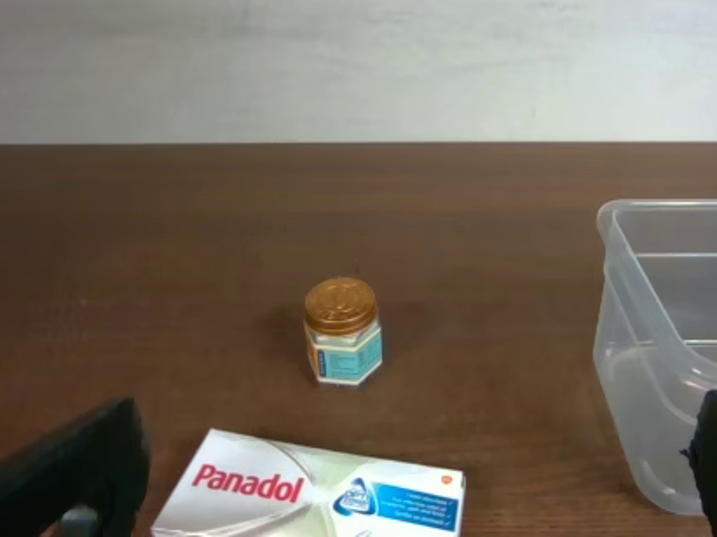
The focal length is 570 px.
### With the gripper held fixed, is a leftward move what the box seen at (262, 487) needs to line up with it?
No.

### Quick check: is the jar seen at (341, 302) left or right of the hand in the frame?
Left.

### With the jar seen at (341, 302) as the reference, is the box seen at (262, 487) down or up on screen?
Down.

